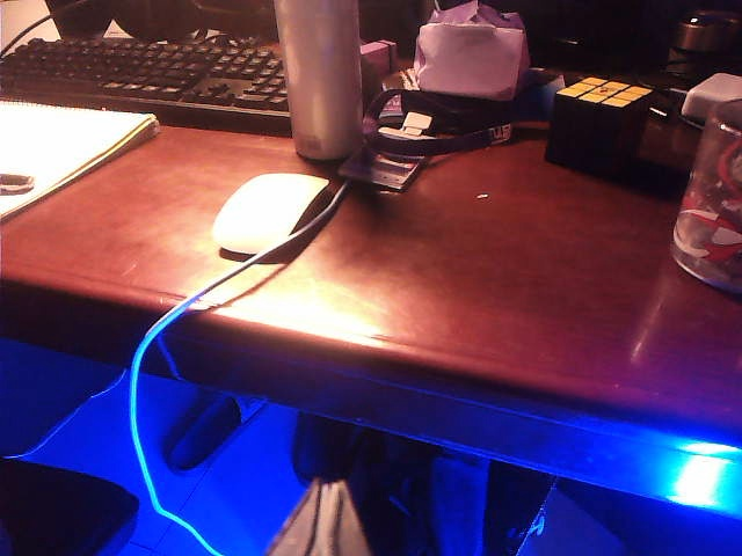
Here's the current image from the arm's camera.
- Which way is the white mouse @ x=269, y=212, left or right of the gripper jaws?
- left
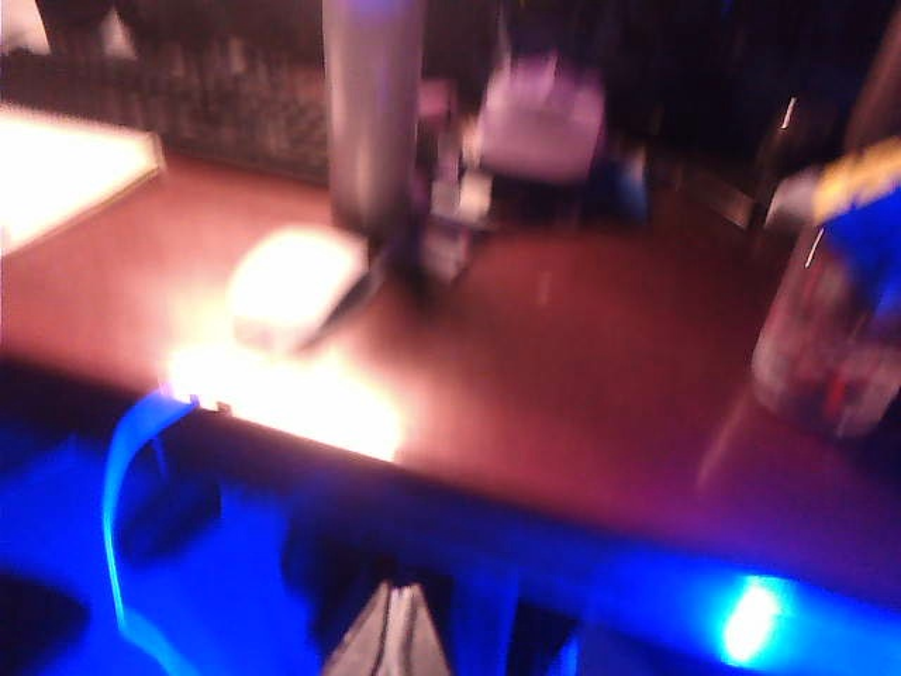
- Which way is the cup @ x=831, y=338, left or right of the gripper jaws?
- right
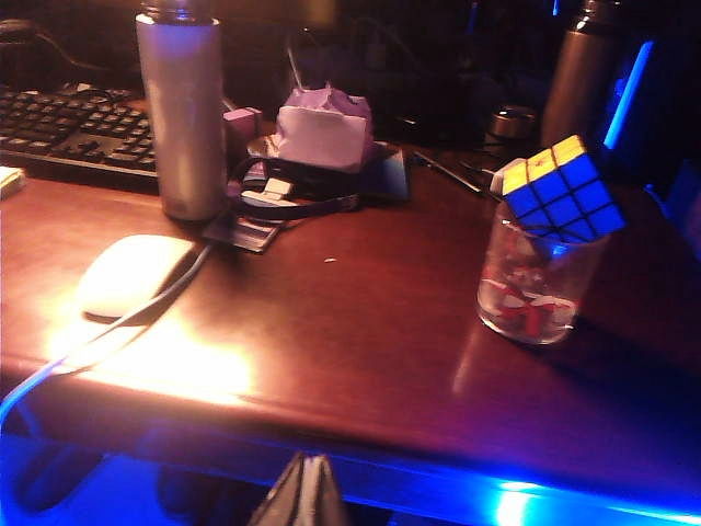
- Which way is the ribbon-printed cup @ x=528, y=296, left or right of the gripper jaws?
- right
